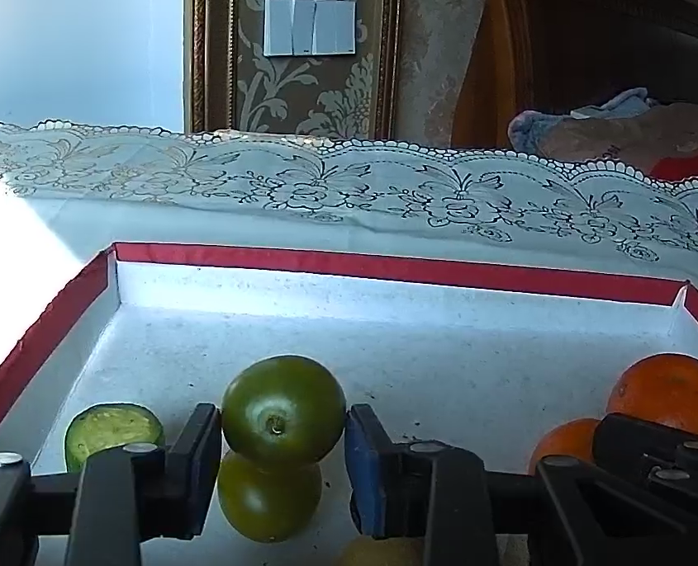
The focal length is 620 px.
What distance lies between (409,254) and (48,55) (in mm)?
613

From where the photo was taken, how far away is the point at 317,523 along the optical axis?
0.192m

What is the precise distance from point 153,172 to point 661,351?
16.12 inches

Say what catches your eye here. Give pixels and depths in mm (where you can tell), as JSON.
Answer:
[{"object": "green round fruit", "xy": [284, 411], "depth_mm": 144}, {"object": "red-rimmed white tray", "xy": [373, 268], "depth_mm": 303}, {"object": "cut green fruit", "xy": [115, 436]}]

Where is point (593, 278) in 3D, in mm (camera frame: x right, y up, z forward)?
(130, 2, 310)

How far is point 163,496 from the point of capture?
99 mm

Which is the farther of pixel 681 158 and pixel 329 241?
pixel 681 158

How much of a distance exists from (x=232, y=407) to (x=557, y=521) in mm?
90

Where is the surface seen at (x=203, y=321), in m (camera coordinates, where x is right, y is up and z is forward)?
(-0.070, -0.019, 0.294)

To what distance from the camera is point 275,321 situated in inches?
11.80

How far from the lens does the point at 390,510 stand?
10.3 cm

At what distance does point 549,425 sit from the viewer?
248mm

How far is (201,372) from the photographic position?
260 millimetres

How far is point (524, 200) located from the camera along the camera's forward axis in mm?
515

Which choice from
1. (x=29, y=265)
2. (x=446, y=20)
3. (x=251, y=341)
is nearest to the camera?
(x=251, y=341)

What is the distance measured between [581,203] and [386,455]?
0.478 m

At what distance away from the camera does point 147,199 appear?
17.42 inches

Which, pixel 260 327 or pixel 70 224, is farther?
pixel 70 224
